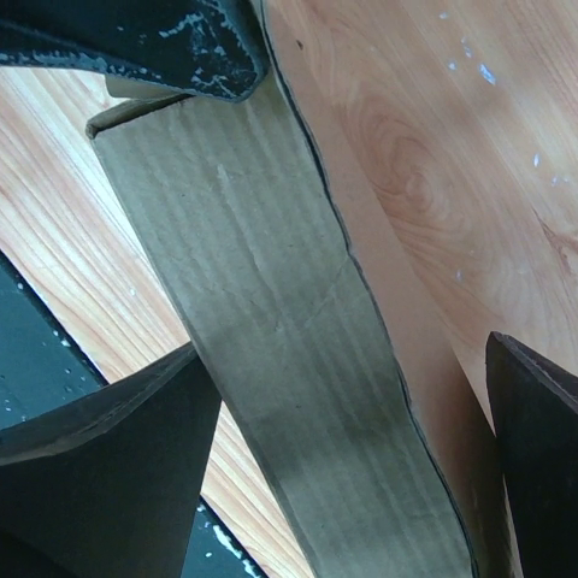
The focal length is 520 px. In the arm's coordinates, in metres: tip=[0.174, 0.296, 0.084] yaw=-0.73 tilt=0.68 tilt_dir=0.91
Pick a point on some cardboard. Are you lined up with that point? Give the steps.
Cardboard: pixel (328, 355)
Spot straight below the gripper: (333, 348)
Error right in the image ≈ 0.003 m
Error up in the image ≈ 0.010 m
Image right, in the arm's axes = (cos(yaw), sin(yaw)) = (cos(-0.73), sin(-0.73)) = (0.745, -0.667)
Image up, in the arm's axes = (-sin(yaw), cos(yaw)) = (0.667, 0.745)
Move = error right × image right + error up × image up = 0.003 × (0.745, -0.667) + 0.010 × (0.667, 0.745) = (0.009, 0.005) m
Target = tip + move = (0.174, 0.296) + (0.009, 0.005) = (0.183, 0.301) m
Length of the move = √(0.009² + 0.005²) = 0.010 m
Lined up (within 0.02 m)? 0.010 < 0.02, so yes
